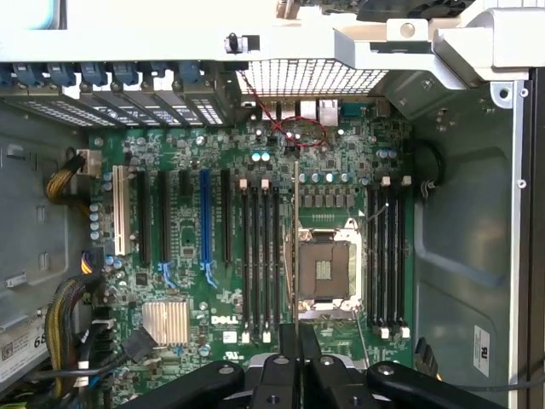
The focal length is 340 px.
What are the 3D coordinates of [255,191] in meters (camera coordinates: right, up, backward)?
(-0.016, 0.017, -0.330)

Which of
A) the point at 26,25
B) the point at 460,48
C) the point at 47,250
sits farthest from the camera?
the point at 26,25

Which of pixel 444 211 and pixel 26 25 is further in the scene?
pixel 26 25

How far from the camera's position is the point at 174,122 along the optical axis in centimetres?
31.8

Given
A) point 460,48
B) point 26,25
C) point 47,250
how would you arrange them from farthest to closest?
point 26,25 → point 47,250 → point 460,48

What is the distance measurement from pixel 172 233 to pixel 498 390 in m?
0.28

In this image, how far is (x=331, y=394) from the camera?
0.260ft

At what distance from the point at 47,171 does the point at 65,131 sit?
4.8 cm

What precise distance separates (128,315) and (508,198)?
1.117ft

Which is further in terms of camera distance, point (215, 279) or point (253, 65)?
point (215, 279)

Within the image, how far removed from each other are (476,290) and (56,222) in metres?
0.34

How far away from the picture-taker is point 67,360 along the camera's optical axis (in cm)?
26.4

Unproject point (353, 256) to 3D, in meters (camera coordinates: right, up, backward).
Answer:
(0.083, -0.048, -0.339)

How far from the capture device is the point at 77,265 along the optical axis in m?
0.32

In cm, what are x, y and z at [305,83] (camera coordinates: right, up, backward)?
(2.7, 10.0, -26.6)

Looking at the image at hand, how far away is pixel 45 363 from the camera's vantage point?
282mm

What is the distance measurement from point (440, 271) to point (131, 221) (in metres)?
0.29

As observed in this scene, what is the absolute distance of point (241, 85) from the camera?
0.902 feet

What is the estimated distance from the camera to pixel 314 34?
0.593 feet

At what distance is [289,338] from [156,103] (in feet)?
0.68

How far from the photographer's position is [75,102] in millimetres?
243

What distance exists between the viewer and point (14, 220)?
9.65 inches

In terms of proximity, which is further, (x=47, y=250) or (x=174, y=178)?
(x=174, y=178)
